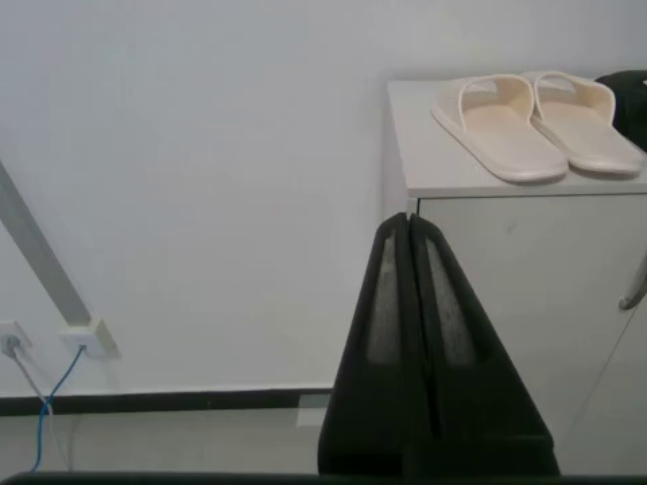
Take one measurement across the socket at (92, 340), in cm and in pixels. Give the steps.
True span ~ 6.7 cm
Opposite edges: (69, 347), (110, 335)
Span in the image = sqrt((110 - 69)**2 + (347 - 335)**2) = 43 px
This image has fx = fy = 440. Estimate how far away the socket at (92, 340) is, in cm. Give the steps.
Distance from the camera = focal length * true span / span in the image = 440 * 6.7 / 43 = 68.6 cm
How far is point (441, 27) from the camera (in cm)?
46.9
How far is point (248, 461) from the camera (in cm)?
77.7
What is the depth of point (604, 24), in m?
0.48
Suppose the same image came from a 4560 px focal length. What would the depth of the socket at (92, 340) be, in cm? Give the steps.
Distance from the camera = focal length * true span / span in the image = 4560 * 6.7 / 43 = 710.5 cm
